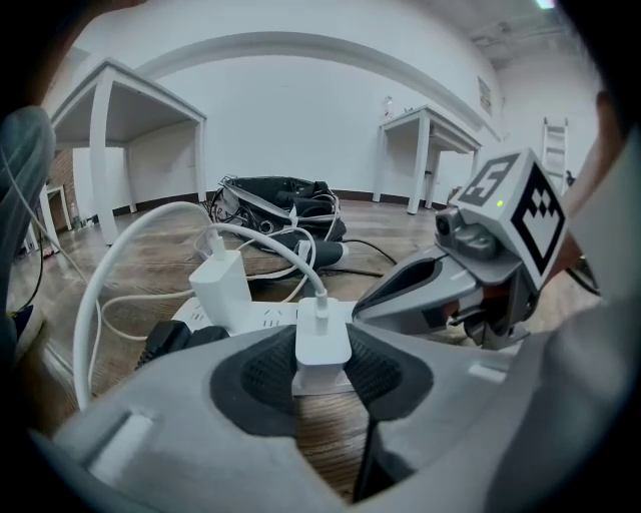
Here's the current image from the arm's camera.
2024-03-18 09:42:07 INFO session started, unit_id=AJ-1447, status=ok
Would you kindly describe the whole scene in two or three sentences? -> A white power strip with white and black plugs sits on a wood-look floor, with grey gripper jaws in the foreground and a second gripper bearing black-and-white markers to the right. Behind it is a dark bag with cables around it. White tables stand near a white wall, and a ladder is visible in the background on the right.
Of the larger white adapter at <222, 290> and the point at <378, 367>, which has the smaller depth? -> point at <378, 367>
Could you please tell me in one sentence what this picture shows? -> It shows a close-up view from a gripper at a white power strip with plugs in it, on the floor of a room with white tables.
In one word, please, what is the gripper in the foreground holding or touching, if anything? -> Charger
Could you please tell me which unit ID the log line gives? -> AJ-1447
